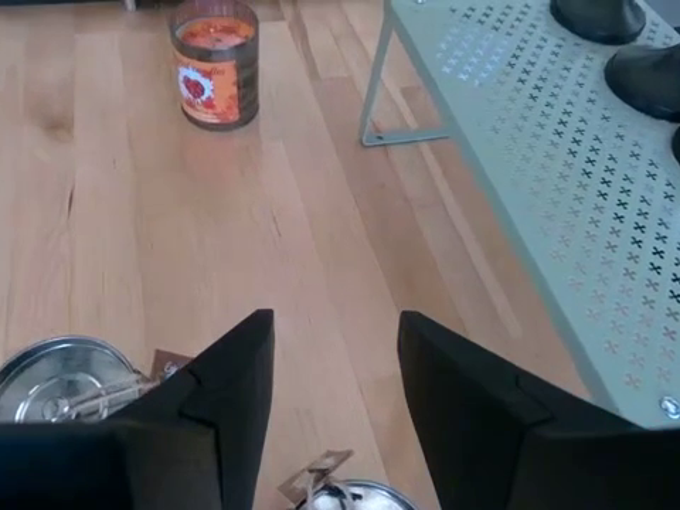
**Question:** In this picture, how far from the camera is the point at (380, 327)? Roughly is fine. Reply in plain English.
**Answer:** In this image, the depth of the point at (380, 327) is roughly 355 mm.

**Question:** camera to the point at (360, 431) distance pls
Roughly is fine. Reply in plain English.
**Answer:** As far as I can tell, the point at (360, 431) is 312 mm from the camera.

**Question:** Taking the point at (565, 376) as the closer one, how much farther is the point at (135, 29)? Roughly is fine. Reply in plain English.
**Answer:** Behind the point at (565, 376), at a greater camera distance, sits the point at (135, 29), by 127 mm.

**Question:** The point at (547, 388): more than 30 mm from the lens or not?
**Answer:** Yes

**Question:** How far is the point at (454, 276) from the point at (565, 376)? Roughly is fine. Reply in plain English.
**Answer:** Taking depth into account, the point at (454, 276) and the point at (565, 376) are 109 mm apart.

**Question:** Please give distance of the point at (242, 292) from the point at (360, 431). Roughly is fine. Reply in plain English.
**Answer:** distance from the point at (242, 292) to the point at (360, 431) is roughly 131 mm

